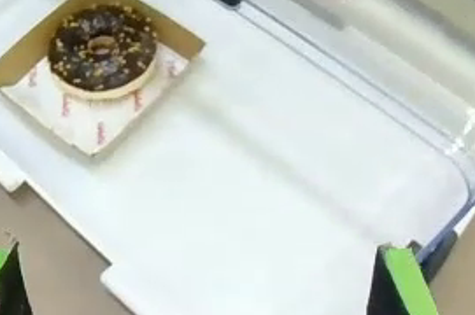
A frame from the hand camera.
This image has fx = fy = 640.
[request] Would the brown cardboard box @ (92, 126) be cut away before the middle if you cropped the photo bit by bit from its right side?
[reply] no
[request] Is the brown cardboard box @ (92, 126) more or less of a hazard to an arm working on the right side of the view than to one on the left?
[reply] less
